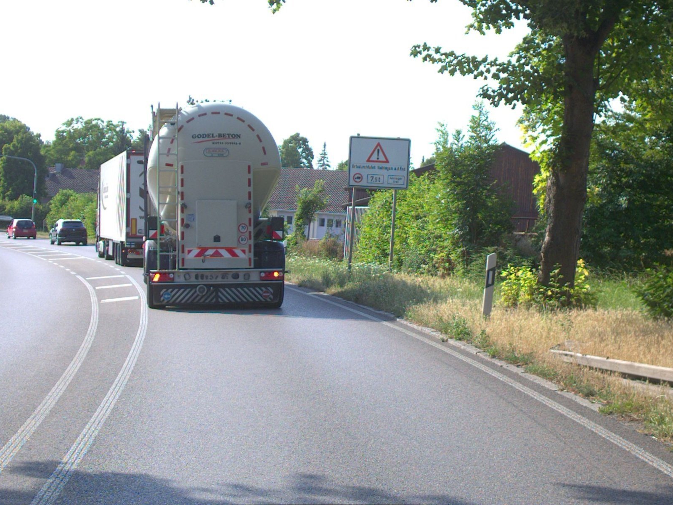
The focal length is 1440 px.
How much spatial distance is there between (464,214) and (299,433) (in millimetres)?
25158

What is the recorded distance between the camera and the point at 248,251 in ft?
84.6

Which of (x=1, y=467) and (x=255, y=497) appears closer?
(x=255, y=497)

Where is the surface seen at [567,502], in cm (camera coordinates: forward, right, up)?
(817, 131, -140)

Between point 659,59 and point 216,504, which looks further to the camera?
point 659,59

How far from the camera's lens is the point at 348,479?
8.82m

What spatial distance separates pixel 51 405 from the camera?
479 inches

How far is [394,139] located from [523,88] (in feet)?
50.4

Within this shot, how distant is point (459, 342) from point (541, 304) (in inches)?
92.9

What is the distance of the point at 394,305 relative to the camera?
85.1 ft

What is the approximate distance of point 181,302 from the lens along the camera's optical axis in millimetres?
25714

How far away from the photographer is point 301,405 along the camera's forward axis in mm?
12392

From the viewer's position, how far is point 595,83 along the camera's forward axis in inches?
813

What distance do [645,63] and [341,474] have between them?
13.7 meters

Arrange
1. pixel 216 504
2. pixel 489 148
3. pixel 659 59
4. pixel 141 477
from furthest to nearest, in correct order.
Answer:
pixel 489 148 → pixel 659 59 → pixel 141 477 → pixel 216 504

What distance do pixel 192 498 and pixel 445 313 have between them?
1338 cm

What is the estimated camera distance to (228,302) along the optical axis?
25.8 m

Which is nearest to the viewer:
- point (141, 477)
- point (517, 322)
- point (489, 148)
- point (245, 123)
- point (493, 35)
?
point (141, 477)

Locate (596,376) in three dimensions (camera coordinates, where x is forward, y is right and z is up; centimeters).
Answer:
(1394, 251, -119)

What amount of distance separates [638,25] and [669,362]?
834 cm

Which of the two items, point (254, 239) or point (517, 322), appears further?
point (254, 239)

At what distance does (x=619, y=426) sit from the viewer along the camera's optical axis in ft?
37.1

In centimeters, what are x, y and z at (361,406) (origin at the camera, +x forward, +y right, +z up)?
(1248, 21, -133)
